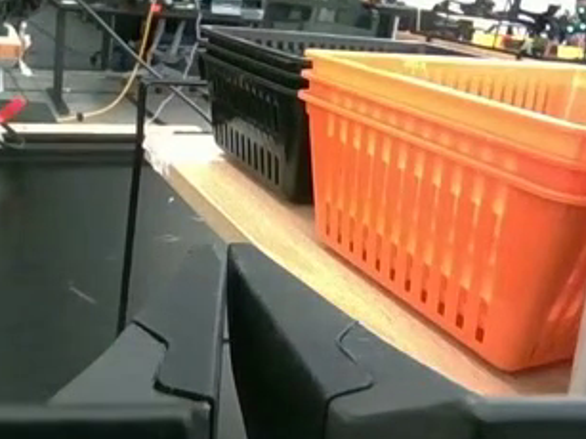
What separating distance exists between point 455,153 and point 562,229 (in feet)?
0.10

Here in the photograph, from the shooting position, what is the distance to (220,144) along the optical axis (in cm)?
33.9

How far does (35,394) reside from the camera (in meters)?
0.34

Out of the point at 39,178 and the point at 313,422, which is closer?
the point at 313,422

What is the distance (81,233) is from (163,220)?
89mm

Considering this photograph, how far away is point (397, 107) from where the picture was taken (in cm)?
18.6

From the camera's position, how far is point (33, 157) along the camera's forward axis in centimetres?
68.9

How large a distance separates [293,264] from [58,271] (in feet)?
1.02

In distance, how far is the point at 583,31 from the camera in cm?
308.2

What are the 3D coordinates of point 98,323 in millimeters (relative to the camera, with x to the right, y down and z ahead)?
(-134, 72, 416)

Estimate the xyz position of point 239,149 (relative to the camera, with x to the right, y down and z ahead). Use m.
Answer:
(-0.028, -0.036, 0.316)

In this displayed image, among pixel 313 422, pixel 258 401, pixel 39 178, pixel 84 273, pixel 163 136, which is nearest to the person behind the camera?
pixel 313 422

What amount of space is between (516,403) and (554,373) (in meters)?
0.15

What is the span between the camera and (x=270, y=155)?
28.7cm

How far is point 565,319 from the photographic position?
0.17 m

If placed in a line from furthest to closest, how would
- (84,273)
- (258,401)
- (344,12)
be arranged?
(344,12), (84,273), (258,401)

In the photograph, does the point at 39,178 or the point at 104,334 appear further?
the point at 39,178

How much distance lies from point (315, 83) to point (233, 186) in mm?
76

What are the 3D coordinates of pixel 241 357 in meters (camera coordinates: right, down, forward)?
(-0.008, 0.020, 0.091)

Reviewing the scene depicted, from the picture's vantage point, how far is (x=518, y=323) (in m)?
0.17

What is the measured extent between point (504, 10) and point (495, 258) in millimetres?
3857

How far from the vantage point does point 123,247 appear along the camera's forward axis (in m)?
0.53

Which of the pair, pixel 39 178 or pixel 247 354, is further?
pixel 39 178
